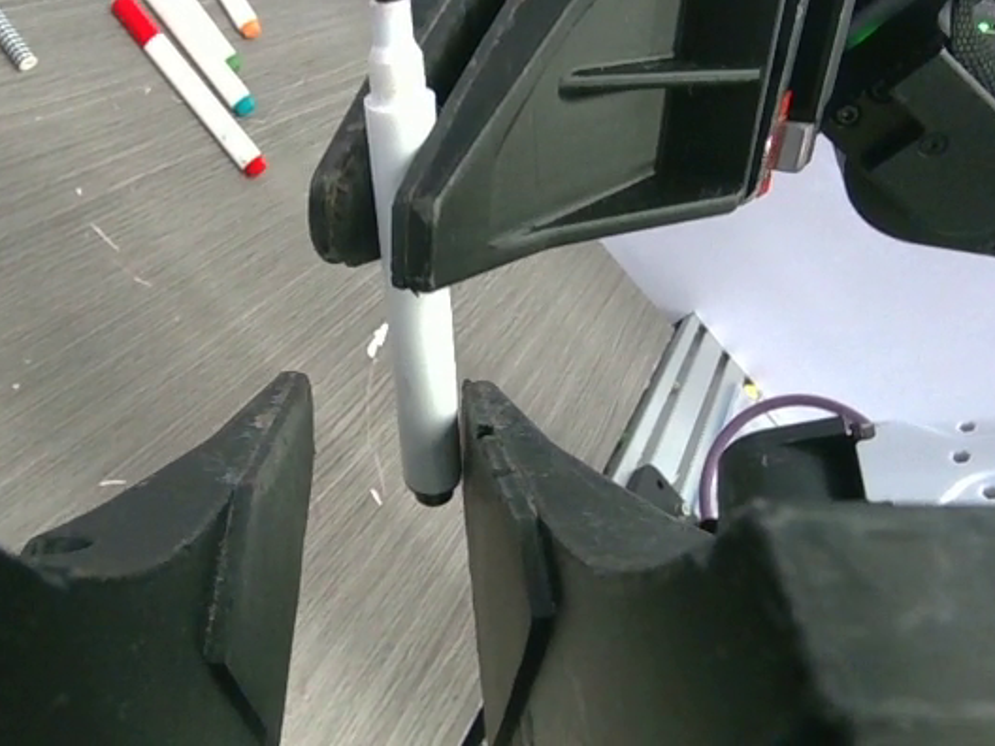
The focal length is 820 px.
**Question:** Give the along-axis distance from the fingertip plane to the red cap located at <140, 25>.
(A) 20.7 cm
(B) 31.3 cm
(C) 47.4 cm
(D) 13.7 cm
**Answer:** (B)

**Question:** What is the current distance between the fingertips and the white pen located at <400, 104>?
(A) 6.1 cm
(B) 12.3 cm
(C) 3.1 cm
(D) 1.5 cm
**Answer:** (A)

**Question:** The red cap located at <140, 25> left of the gripper?
(A) Yes
(B) No
**Answer:** (A)

